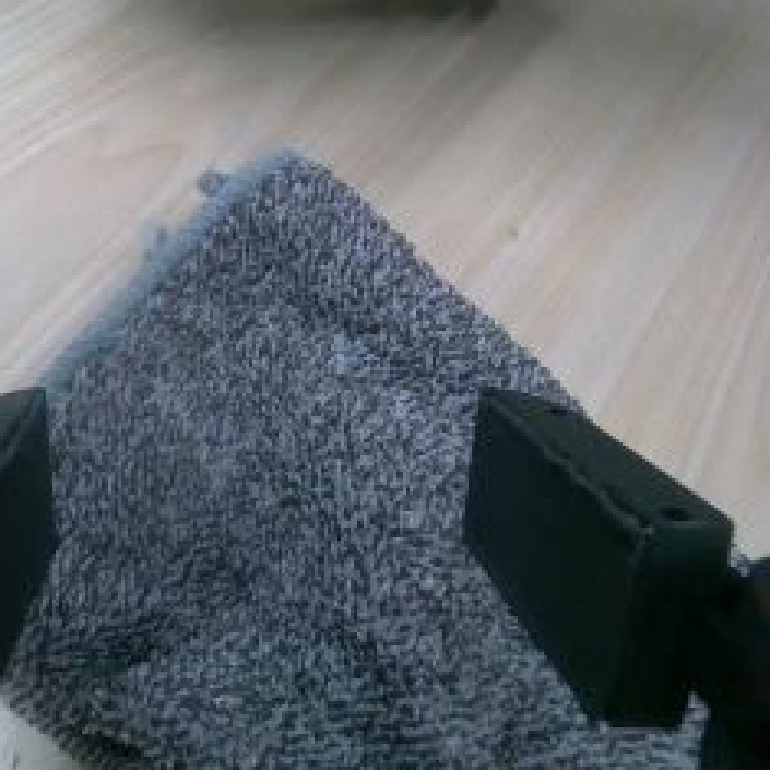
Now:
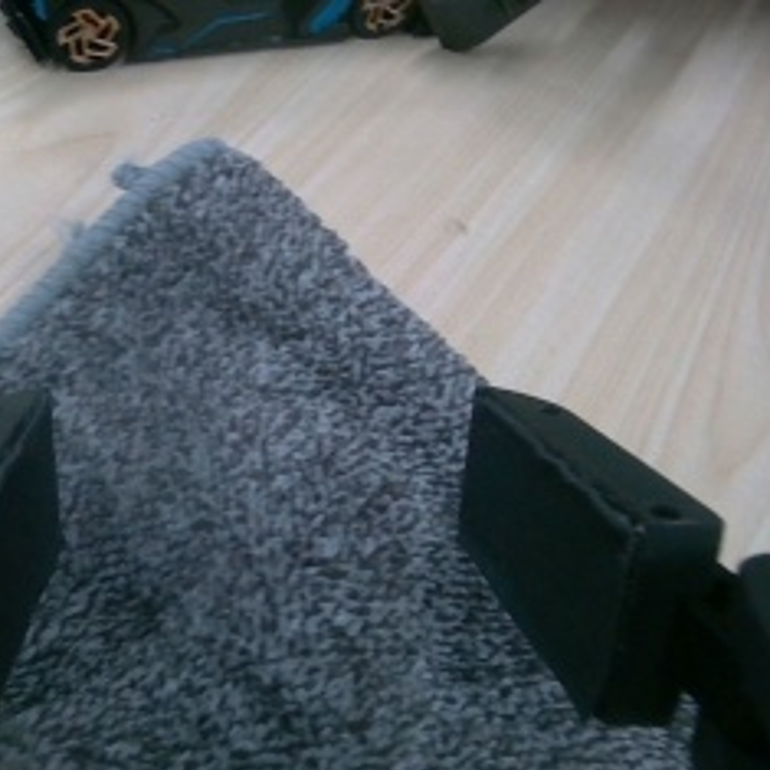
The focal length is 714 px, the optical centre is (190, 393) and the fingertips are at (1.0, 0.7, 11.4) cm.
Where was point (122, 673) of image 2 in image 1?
[218, 637]
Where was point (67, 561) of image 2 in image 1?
[163, 535]
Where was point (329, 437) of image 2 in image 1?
[406, 421]
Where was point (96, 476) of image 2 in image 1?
[190, 457]
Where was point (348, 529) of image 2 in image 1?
[430, 503]
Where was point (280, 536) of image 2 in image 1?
[366, 510]
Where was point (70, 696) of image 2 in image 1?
[173, 655]
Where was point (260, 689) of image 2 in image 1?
[353, 649]
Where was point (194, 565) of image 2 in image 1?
[283, 538]
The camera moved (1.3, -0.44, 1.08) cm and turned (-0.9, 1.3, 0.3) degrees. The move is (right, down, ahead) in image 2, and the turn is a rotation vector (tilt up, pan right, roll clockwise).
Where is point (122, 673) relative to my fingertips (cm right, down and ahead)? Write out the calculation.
Match in image 1: (218, 637)
Lens distortion: small
Corrected for the turn = (218, 637) rotated by (0.9, -1.3, -0.3) degrees = (203, 624)
Parallax in x = 203 − 122 = 81 px
Pixels from centre = 203 − 190 = 13 px
Depth = (focal length × move right − pixels from centre × move ahead) / parallax = (714 × 1.3 − 13 × 1.08) / 81 = (928.2 − 14.04) / 81 = 914.16 / 81 = 11.3 cm
Right of the camera = (x − centre x) × depth / focal length = (122 − 190) × 11.3 / 714 = -1.1 cm
Down from the camera = (y − centre y) × depth / focal length = (673 − 393) × 11.3 / 714 = 4.4 cm
From the fingertips = (right, down, depth) − fingertips = (-1.1, 4.4, 11.3) − (1.0, 0.7, 11.4) = (-2.1, 3.7, -0.1) cm
Between the fingers? no
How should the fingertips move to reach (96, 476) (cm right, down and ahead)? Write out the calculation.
Match in image 1: (190, 457)
Lens distortion: small
Corrected for the turn = (190, 457) rotated by (0.9, -1.3, -0.3) degrees = (174, 446)
Parallax in x = 174 − 96 = 78 px
Pixels from centre = 174 − 190 = -16 px
Depth = (focal length × move right − pixels from centre × move ahead) / parallax = (714 × 1.3 − (-16) × 1.08) / 78 = (928.2 − (-17.28)) / 78 = 945.48 / 78 = 12.1 cm
Right of the camera = (x − centre x) × depth / focal length = (96 − 190) × 12.1 / 714 = -1.6 cm
Down from the camera = (y − centre y) × depth / focal length = (476 − 393) × 12.1 / 714 = 1.4 cm
From the fingertips = (right, down, depth) − fingertips = (-1.6, 1.4, 12.1) − (1.0, 0.7, 11.4) = (-2.6, 0.7, 0.7) cm
Between the fingers? maybe
